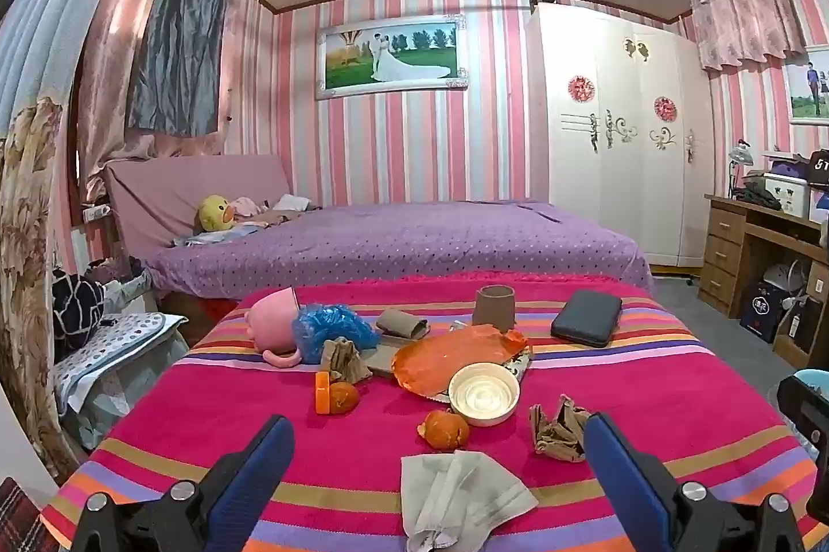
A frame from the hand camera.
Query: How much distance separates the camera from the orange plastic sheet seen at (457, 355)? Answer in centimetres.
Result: 35.6
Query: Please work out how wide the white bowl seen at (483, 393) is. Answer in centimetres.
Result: 6.2
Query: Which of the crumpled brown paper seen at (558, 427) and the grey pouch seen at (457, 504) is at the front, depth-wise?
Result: grey pouch
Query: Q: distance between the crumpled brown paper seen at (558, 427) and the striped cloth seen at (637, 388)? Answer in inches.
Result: 5.7
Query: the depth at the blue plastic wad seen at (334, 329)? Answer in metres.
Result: 0.378
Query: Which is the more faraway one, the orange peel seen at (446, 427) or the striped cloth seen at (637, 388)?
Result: striped cloth
